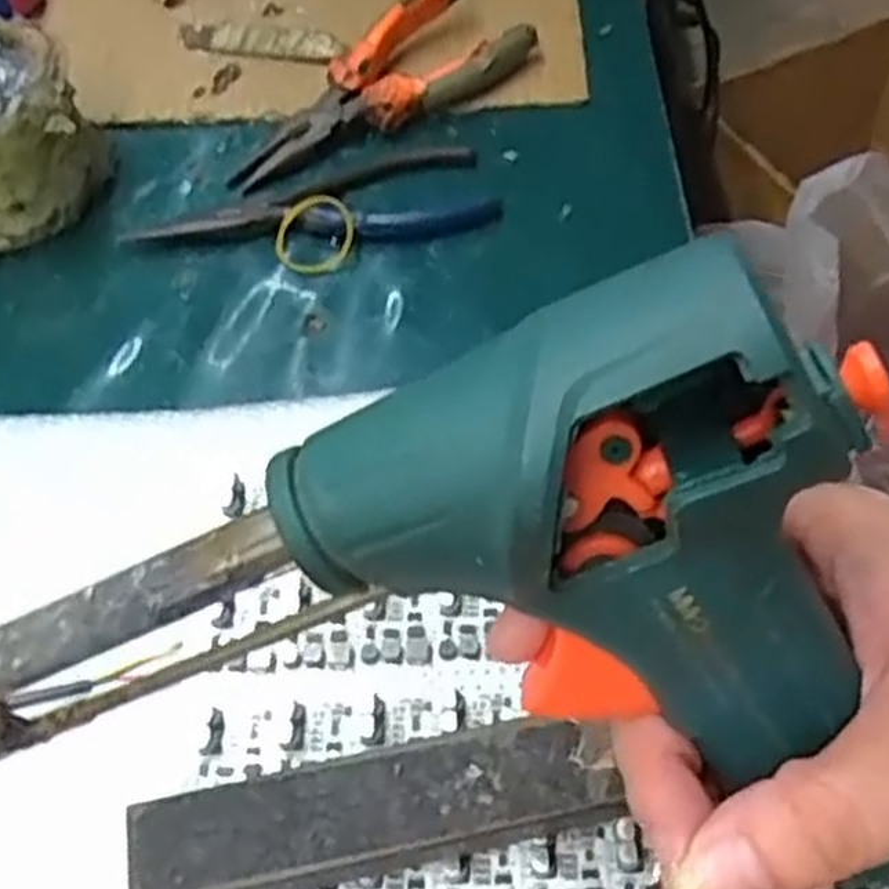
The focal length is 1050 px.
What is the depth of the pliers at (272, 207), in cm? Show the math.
Edges: (122, 241), (500, 203)
Real size parallel to the image plane ≈ 16.3 cm
Size in pixels = √((500 - 122)² + (241 - 203)²) = 380 px
Distance from the camera = focal length · real size / size in pixels = 1050 · 16.3 / 380 = 45.0 cm
